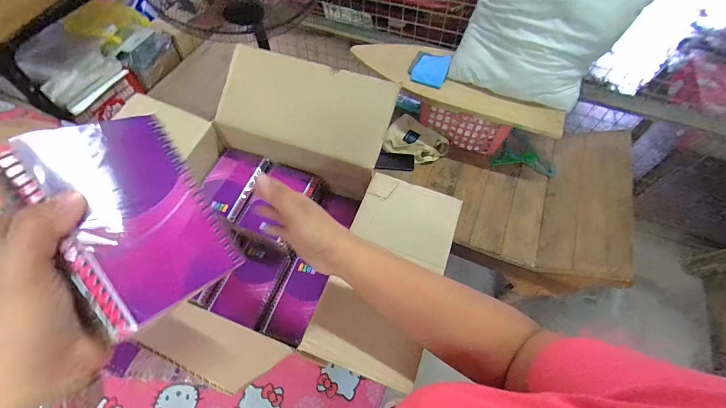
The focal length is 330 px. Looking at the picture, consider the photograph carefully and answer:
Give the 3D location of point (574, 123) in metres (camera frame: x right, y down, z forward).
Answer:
(0.878, -0.332, 1.370)

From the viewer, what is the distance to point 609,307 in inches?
50.69

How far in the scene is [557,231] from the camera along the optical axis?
1092 mm

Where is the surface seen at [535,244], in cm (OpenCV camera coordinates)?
(58.4, 13.7, 111.7)

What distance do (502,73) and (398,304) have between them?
100.8cm

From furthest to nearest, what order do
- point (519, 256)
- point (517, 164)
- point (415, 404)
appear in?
point (517, 164), point (519, 256), point (415, 404)

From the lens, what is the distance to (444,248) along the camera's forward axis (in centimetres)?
46.7

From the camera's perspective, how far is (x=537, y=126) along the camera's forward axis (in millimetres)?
1079

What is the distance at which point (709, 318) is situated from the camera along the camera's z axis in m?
1.251

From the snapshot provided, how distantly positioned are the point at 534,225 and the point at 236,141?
3.258 feet

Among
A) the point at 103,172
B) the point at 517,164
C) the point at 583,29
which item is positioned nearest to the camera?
the point at 103,172

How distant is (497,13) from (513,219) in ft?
2.165

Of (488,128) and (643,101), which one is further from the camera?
(643,101)

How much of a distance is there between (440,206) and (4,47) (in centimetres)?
131.7

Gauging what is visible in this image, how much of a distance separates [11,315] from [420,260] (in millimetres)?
395

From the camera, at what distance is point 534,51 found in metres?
0.995

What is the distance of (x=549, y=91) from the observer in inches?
40.92

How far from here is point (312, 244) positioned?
0.347m

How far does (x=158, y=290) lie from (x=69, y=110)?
1.289 m

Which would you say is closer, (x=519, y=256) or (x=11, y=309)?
(x=11, y=309)

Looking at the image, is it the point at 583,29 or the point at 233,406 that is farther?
the point at 583,29

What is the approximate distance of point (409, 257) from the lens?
0.469 meters

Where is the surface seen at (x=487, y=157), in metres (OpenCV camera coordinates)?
(0.486, -0.182, 1.290)
